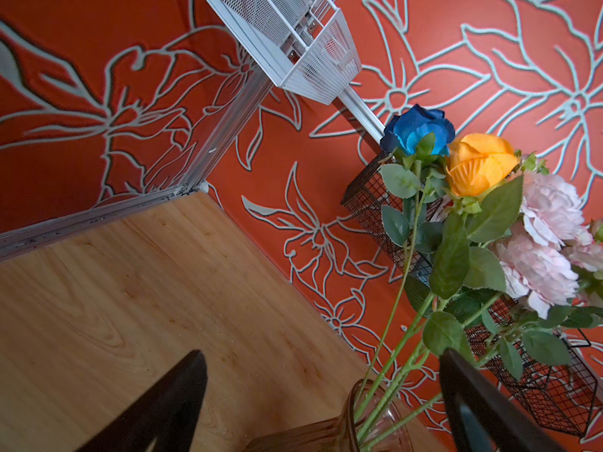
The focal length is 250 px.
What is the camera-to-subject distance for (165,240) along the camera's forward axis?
490 mm

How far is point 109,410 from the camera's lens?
30.5 cm

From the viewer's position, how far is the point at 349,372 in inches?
23.94

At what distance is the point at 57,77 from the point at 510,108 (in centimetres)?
65.3

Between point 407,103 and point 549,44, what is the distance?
238 millimetres

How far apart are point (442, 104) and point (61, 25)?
53.9 centimetres

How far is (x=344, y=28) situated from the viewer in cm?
24.6

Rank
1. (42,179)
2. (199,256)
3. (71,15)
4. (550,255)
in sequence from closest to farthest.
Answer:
(550,255) → (71,15) → (42,179) → (199,256)

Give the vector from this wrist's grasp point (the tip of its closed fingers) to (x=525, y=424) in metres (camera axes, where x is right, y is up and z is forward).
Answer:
(0.047, 0.003, -0.037)

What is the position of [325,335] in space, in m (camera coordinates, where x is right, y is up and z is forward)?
(0.063, -0.251, 0.630)

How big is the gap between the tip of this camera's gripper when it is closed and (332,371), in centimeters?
54.5

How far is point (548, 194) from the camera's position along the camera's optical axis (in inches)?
7.94

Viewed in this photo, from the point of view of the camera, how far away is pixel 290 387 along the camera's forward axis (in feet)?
1.563

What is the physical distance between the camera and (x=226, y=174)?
0.651 metres

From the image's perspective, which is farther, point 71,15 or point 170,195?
point 170,195

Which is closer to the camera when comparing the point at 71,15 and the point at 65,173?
the point at 71,15

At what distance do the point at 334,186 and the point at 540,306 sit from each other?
41.8 cm

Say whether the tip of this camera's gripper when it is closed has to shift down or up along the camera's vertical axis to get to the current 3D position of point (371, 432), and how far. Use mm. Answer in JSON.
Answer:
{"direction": "down", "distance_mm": 166}

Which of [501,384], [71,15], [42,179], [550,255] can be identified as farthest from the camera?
[501,384]

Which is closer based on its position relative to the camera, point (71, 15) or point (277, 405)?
point (71, 15)

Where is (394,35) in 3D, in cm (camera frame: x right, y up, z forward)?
(17.6, 33.5, 45.3)

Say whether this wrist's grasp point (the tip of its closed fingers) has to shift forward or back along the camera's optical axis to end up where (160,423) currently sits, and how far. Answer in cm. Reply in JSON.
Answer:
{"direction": "back", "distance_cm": 2.1}

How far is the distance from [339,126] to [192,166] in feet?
1.200

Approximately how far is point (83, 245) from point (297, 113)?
430 mm

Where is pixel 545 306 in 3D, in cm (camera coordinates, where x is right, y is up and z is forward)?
(22.6, -7.0, 21.8)

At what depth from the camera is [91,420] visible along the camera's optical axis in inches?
11.54

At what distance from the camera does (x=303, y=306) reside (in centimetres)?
64.1
